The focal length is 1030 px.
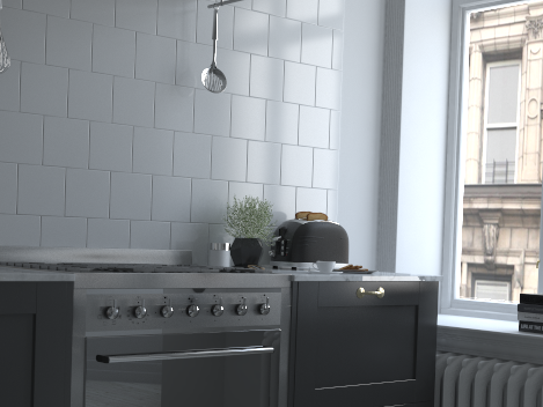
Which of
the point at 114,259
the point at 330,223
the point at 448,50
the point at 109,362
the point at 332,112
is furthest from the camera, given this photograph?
the point at 448,50

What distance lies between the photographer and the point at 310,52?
4258mm

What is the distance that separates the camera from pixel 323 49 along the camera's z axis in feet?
14.1

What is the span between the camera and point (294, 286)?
341cm

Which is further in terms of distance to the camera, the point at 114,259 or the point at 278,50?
the point at 278,50

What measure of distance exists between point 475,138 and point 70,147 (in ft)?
6.07

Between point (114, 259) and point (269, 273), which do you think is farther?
point (114, 259)

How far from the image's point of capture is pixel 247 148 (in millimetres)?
4059

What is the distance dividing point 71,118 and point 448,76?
182 centimetres

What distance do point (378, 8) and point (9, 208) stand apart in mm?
1871

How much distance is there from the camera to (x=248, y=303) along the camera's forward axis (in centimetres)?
330

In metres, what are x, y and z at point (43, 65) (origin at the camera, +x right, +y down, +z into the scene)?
(-0.75, -0.45, 3.55)

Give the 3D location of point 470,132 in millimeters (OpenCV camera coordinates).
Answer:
(894, -322, 4579)

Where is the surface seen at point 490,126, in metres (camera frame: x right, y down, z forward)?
(0.96, -0.34, 4.49)

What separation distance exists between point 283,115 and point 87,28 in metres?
0.88

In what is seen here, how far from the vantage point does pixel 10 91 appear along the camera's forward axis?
348cm

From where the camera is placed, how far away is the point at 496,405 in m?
3.63

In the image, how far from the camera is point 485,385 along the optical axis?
3700 millimetres

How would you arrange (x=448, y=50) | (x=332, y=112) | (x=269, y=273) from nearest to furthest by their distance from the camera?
(x=269, y=273), (x=332, y=112), (x=448, y=50)

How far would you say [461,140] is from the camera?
460 cm

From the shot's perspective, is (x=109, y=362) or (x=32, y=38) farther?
(x=32, y=38)

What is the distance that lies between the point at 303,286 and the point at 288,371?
0.29 m

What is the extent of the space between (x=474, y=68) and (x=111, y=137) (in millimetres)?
1747
